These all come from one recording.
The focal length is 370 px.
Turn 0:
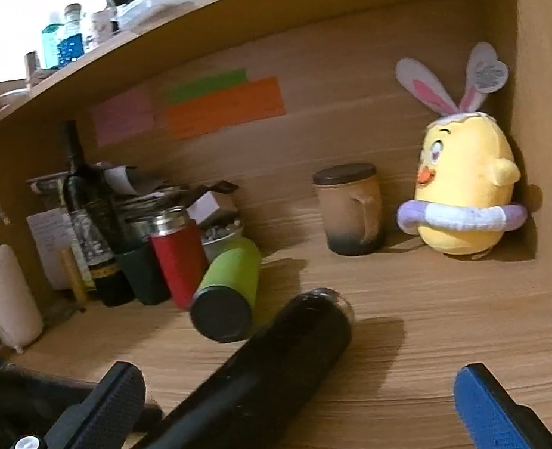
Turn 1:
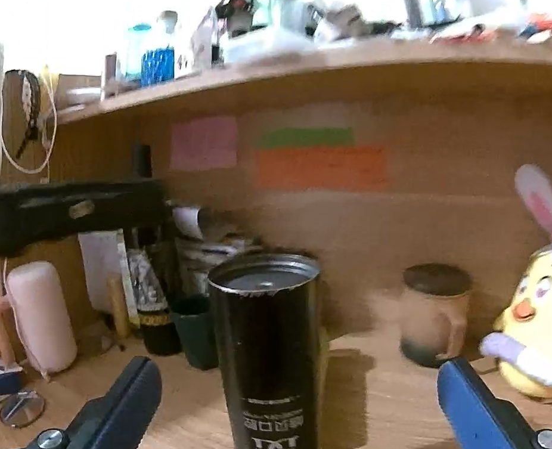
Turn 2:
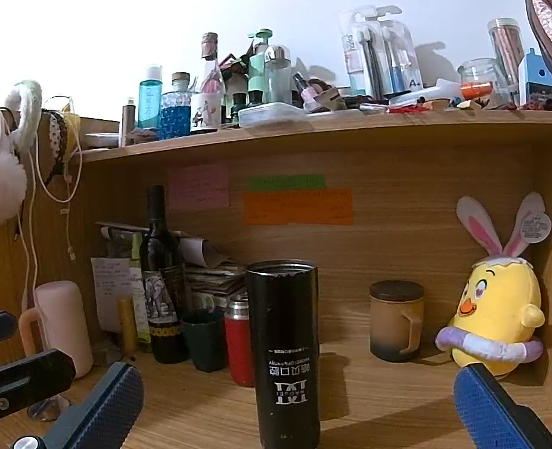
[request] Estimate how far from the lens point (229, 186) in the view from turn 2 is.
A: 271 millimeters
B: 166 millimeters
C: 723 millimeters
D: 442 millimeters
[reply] C
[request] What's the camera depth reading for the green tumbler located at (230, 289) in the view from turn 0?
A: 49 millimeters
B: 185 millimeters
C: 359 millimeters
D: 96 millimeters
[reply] C
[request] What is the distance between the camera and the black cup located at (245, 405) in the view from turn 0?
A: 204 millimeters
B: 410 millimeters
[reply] A
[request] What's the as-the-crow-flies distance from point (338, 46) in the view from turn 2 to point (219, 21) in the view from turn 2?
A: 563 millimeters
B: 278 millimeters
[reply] B
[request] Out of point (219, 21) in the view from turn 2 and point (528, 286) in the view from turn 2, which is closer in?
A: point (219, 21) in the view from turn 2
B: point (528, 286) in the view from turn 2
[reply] B
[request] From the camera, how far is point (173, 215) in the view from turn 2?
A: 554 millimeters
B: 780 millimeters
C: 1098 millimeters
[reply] B
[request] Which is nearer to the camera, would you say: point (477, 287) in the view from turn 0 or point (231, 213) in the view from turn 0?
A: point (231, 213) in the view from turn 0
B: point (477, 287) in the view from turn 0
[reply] B
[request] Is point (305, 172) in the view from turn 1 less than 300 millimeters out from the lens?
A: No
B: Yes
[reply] A
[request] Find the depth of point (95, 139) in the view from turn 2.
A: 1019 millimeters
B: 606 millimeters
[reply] B
